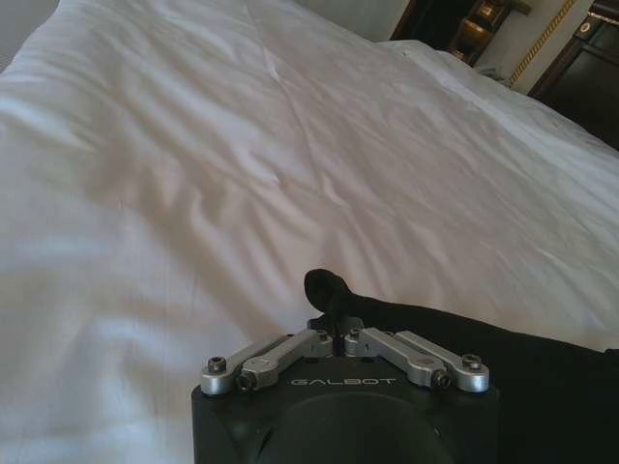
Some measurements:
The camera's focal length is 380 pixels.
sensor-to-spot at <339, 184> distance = 41 cm
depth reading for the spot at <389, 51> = 149 cm
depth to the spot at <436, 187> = 55 cm
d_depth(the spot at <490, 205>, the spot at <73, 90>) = 28 cm
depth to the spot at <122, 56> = 44 cm
